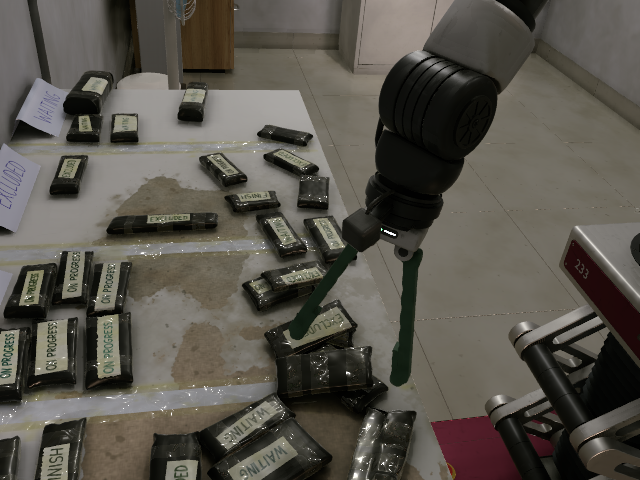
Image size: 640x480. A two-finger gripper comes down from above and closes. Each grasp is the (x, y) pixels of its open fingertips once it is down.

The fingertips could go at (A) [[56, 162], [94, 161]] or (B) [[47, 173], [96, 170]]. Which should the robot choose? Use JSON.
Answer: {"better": "B", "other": "off_balance"}

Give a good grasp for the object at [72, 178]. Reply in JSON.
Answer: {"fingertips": [[50, 177], [90, 177]]}

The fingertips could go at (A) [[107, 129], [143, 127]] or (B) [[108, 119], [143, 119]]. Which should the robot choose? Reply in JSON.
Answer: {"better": "A", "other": "off_balance"}

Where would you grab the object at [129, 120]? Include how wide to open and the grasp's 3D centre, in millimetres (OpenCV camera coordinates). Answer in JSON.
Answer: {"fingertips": [[107, 131], [143, 130]], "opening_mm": 71, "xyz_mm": [-392, -220, 1235]}

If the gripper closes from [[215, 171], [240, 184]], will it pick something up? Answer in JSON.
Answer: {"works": false, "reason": "finger_hits_object"}

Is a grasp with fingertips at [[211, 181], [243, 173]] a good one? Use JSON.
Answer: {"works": true}

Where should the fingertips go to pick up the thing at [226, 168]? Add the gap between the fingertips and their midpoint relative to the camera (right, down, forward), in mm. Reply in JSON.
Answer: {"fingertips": [[206, 180], [250, 176]], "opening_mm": 80, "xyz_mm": [-165, -112, 1111]}

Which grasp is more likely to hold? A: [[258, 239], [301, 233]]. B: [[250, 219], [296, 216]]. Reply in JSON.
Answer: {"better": "A", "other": "off_balance"}

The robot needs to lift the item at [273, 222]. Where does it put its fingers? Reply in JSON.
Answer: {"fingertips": [[261, 239], [298, 232]]}

